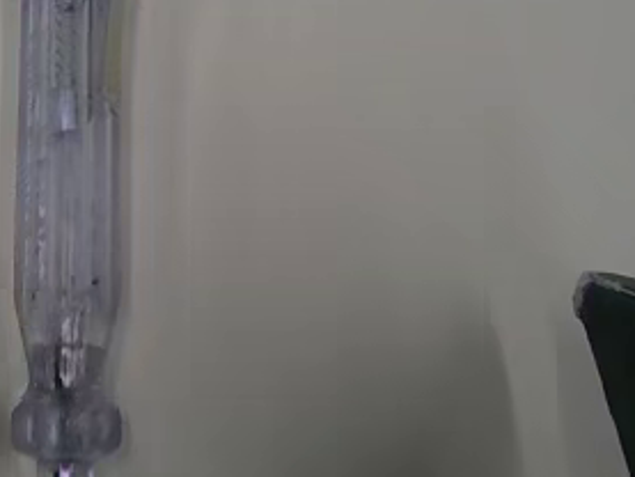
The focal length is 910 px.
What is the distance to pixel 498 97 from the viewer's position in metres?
0.136

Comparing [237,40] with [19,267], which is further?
[237,40]

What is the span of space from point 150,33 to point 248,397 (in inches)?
2.17

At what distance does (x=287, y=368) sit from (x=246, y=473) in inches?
0.56

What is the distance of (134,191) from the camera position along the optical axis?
0.124 m

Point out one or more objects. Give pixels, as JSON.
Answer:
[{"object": "clear-handled screwdriver", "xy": [67, 216]}]

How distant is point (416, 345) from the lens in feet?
0.397

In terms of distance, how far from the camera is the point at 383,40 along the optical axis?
0.450ft

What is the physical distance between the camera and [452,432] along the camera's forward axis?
0.386ft

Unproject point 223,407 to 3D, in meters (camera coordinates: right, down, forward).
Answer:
(-0.012, 0.021, 0.116)

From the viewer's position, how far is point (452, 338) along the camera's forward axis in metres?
0.122

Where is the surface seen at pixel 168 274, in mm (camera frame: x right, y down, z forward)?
(-20, 5, 121)

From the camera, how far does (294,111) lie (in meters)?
0.131

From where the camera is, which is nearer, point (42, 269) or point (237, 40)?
point (42, 269)

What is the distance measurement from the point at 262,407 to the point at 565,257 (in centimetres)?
4.5

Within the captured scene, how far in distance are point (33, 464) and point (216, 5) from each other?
0.232ft

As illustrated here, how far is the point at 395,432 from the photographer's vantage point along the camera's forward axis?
117mm
